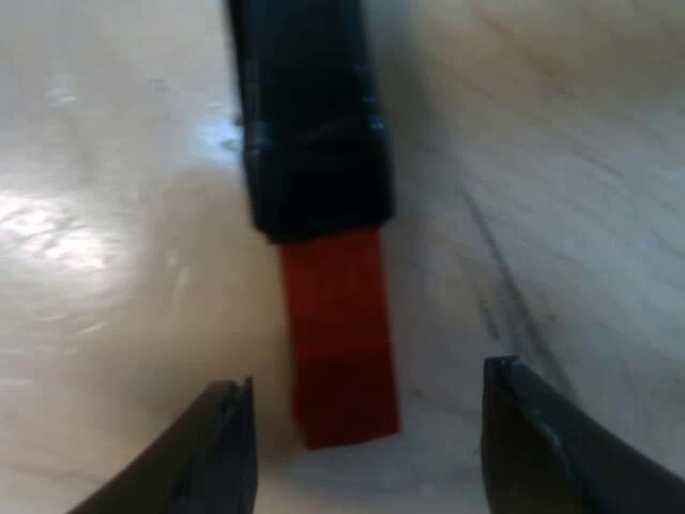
Could you estimate how far the surface at [429, 58] is from the camera? No need to be exact.
around 13 cm
Could you estimate how far the surface at [463, 454] is from the camera? No need to be exact.
around 16 cm
Could you estimate how far the surface at [390, 376] is from the camera? No need to be exact.
around 13 cm
Could you estimate how far the surface at [104, 209] is from the camera? No need to be exact.
around 13 cm
Could you estimate how far the surface at [572, 60] is from the camera? No need to be exact.
around 14 cm
